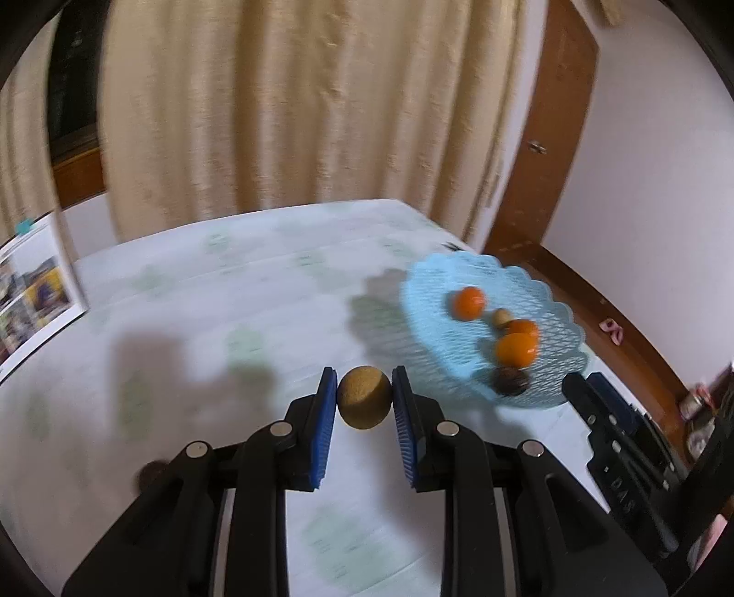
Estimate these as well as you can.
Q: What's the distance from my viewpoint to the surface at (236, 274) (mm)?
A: 321 millimeters
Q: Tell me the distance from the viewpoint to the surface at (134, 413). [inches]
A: 7 inches
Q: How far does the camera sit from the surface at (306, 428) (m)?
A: 0.08 meters
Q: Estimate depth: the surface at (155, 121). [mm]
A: 361 millimeters
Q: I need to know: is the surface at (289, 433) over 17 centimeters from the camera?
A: no
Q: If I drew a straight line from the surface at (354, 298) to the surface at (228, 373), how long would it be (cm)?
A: 16 centimeters
